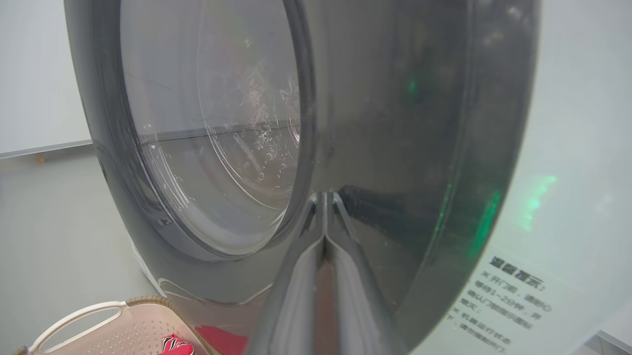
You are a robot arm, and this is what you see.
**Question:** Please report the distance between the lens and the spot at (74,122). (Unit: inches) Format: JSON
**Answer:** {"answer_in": 34.2}

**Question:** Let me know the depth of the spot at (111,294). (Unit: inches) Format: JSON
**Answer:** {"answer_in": 20.6}

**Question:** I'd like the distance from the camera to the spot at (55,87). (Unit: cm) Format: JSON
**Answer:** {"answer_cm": 78.3}

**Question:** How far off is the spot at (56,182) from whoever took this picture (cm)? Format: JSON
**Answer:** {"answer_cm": 80.6}

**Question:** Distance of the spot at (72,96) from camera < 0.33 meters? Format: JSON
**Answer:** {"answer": false}

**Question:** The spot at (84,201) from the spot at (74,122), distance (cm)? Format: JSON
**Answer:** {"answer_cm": 33.6}

